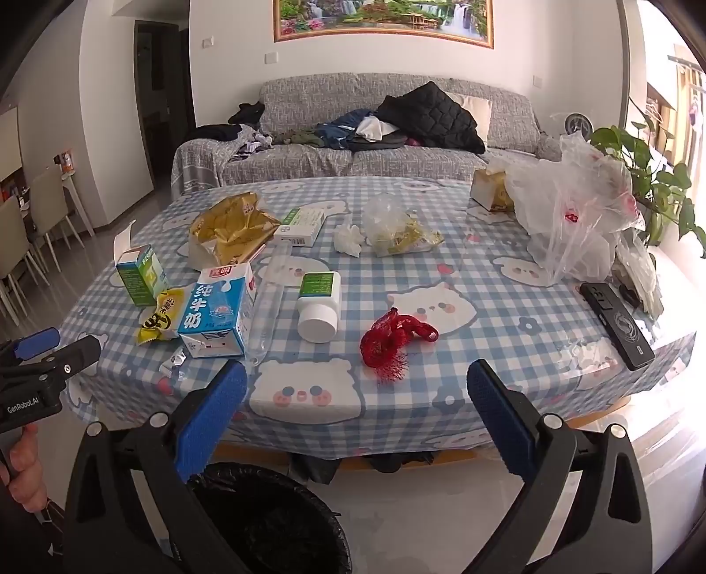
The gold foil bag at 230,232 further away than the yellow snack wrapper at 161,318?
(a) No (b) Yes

b

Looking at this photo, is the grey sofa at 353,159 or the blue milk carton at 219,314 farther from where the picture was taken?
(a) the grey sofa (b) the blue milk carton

a

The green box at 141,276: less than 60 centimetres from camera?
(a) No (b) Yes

b

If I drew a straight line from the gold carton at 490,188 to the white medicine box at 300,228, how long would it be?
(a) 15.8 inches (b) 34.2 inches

a

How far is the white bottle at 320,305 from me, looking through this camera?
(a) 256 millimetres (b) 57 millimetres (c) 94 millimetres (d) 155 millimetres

a

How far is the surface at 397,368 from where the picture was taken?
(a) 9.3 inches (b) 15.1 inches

a

